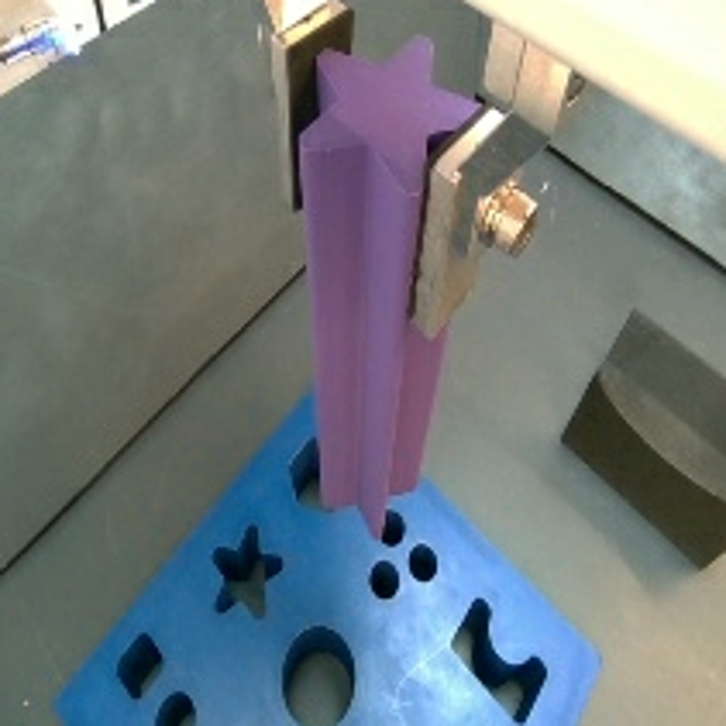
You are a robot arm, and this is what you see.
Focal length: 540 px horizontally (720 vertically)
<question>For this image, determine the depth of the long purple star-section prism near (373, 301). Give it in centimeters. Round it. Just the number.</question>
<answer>16</answer>
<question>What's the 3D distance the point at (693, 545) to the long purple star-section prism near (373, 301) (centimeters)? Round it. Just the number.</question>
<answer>36</answer>
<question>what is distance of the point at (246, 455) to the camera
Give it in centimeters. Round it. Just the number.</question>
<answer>43</answer>
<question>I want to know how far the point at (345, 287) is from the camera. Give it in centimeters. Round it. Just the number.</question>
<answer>16</answer>
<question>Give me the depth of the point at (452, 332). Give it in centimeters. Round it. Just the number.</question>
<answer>49</answer>
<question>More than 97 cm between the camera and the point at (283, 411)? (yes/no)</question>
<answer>no</answer>
